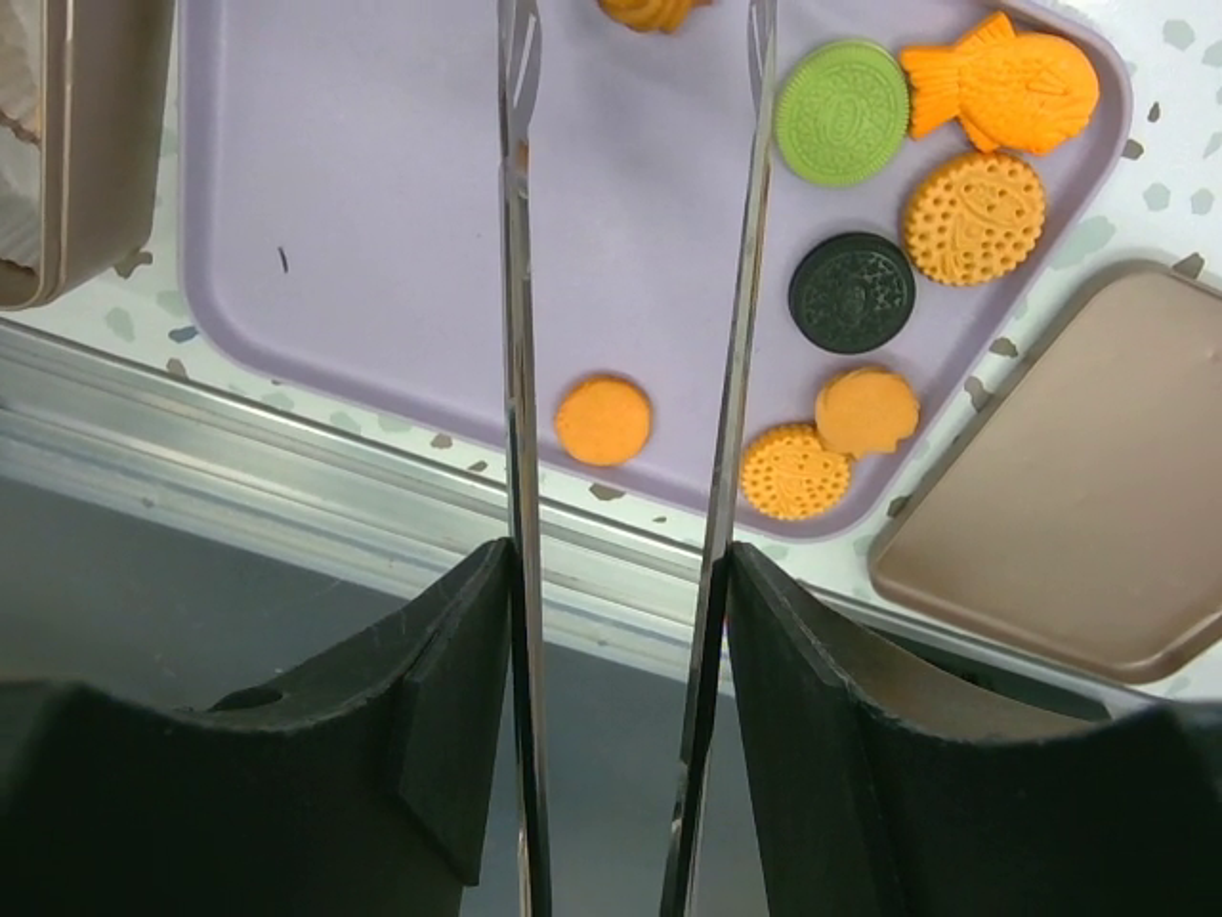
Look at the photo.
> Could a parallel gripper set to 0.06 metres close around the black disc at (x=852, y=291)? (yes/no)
Yes
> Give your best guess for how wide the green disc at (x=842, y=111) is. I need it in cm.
Probably around 4.4 centimetres.
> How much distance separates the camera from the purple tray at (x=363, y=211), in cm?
Approximately 28.4 centimetres.
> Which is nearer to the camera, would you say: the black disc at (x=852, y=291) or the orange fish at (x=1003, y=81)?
The orange fish is the nearer one.
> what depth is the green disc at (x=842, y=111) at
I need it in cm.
Approximately 25.0 centimetres.
